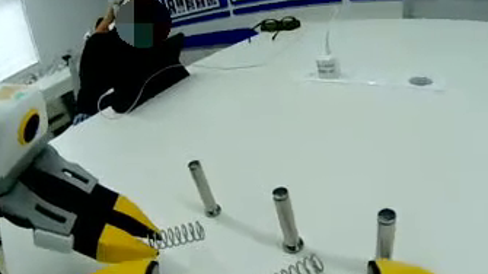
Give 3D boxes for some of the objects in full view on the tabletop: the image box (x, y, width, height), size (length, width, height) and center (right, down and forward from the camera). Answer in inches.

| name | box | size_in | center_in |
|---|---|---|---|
| metal pin | [376, 208, 20, 51] | [0.4, 0.3, 2.3] | [3.5, 2.9, 6.8] |
| metal pin | [272, 187, 32, 67] | [0.5, 0.3, 2.2] | [1.3, 2.6, 8.6] |

